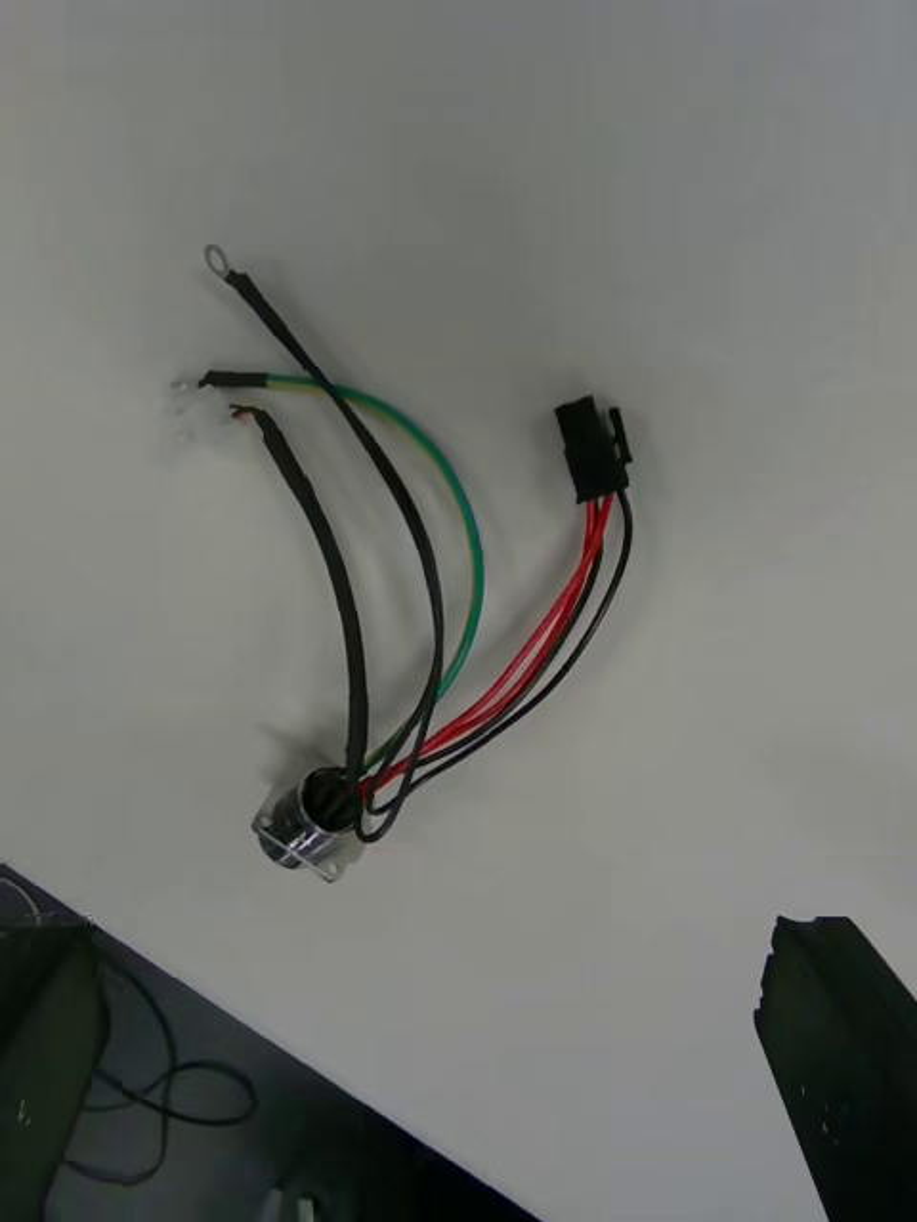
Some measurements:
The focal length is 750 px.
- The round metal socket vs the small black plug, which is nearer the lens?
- The small black plug
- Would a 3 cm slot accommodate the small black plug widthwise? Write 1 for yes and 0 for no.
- 1
